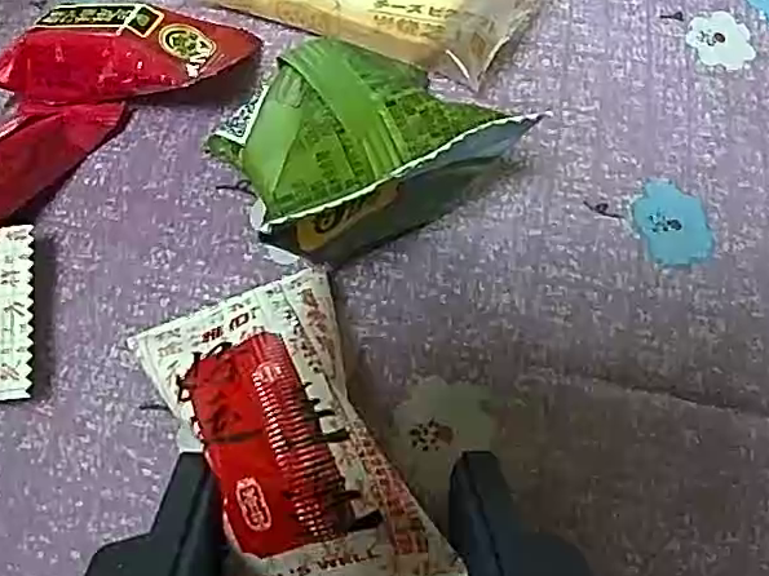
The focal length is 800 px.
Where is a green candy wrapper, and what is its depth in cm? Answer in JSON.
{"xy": [348, 150], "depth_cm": 13.2}
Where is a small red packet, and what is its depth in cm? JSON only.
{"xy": [89, 51], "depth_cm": 17.5}
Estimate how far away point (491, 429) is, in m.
0.13
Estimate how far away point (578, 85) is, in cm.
17.0
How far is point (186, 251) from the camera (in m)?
0.16
